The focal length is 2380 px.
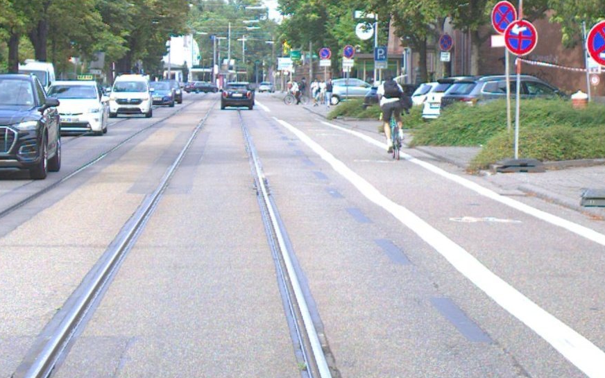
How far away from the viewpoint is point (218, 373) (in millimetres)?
12354

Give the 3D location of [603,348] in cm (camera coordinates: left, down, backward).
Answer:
(-174, 92, -1385)

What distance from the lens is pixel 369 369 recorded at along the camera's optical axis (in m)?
12.6

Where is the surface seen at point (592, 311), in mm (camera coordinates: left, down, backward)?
(-1970, 825, -16285)

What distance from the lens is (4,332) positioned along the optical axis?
1407cm

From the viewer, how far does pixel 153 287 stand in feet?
57.0

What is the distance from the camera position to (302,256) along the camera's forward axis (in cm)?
2078

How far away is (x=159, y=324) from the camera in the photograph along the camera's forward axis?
1478 cm

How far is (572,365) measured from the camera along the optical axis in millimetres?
12995

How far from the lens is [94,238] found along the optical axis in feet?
74.3

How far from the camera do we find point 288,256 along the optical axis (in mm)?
20345

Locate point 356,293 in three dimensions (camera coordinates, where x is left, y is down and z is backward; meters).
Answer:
(-0.39, 0.74, -17.03)

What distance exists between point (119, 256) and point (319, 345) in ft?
22.2

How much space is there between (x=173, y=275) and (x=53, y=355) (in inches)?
209
